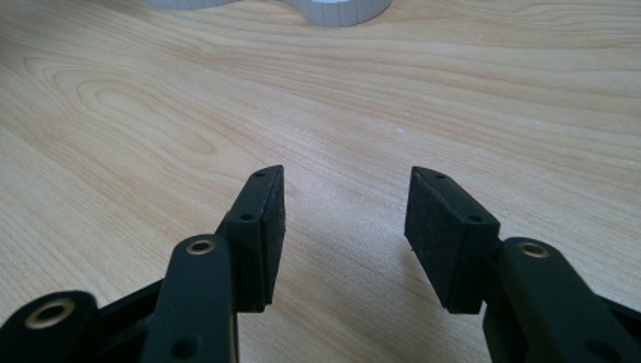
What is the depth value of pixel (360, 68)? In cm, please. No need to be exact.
17 cm
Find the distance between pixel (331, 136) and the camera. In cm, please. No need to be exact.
15 cm
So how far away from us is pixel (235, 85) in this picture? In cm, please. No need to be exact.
18 cm
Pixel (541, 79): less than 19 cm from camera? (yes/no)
Yes
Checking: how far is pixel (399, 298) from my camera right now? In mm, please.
105 mm
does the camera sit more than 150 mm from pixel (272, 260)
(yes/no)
No
